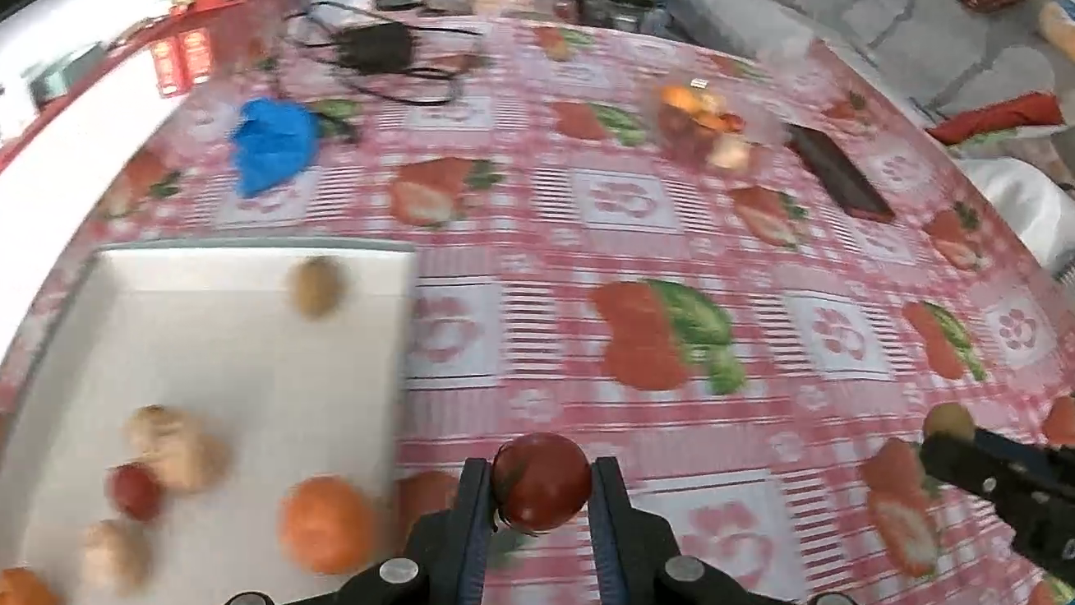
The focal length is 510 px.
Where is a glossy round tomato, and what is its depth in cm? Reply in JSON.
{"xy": [541, 482], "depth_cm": 11.1}
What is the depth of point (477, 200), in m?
0.323
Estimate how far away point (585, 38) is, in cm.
57.8
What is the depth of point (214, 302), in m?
0.241
